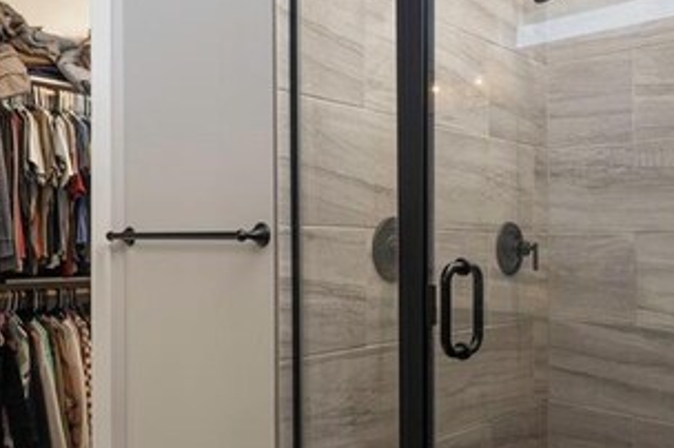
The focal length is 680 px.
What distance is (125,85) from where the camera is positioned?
6.56ft

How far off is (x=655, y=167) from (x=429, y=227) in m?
0.63

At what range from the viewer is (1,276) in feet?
10.1

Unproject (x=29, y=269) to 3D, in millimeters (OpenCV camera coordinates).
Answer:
(-1476, 219, 3176)

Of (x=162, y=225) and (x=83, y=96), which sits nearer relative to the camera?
(x=162, y=225)

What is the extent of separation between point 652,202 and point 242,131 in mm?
1001

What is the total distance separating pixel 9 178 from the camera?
3.03m

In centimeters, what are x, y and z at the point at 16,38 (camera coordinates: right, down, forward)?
(-155, -89, 322)

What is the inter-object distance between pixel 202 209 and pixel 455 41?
0.74 meters

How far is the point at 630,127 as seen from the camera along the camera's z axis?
5.46 feet

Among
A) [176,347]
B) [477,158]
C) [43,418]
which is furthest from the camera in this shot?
[43,418]

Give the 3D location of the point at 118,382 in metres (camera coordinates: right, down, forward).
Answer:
(-0.65, 0.47, 1.98)

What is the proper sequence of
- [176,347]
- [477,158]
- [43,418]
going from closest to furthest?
[477,158]
[176,347]
[43,418]

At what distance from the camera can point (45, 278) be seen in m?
3.30

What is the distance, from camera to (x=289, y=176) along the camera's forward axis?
5.17ft

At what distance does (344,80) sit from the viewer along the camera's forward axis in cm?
156

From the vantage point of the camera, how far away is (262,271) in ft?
5.19

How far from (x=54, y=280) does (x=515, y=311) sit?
8.26 ft

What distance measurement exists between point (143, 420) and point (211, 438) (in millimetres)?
317

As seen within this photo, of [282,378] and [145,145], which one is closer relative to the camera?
[282,378]

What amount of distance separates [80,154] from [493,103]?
7.79 feet

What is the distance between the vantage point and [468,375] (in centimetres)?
149
